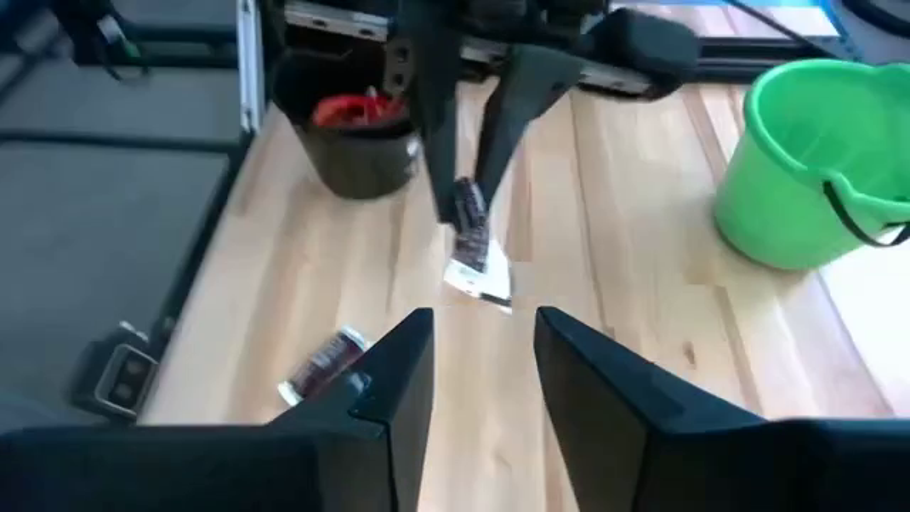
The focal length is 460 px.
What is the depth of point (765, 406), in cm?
36.5
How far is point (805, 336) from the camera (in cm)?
39.7
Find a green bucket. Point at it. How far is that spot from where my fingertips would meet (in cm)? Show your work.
Where the fingertips would meet: pixel (498, 332), depth ≈ 10.9 cm
Green bucket: pixel (814, 194), depth ≈ 32.9 cm
Ahead = object depth − fingertip depth = 32.9 − 10.9 = 22.0 cm
Right of the fingertips ≈ 25.0 cm
Down from the fingertips ≈ -6.1 cm
Straight-line distance = √(ahead² + right² + down²) = √(22.0² + 25.0² + (-6.1)²) = 33.9 cm
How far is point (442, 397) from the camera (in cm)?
37.2
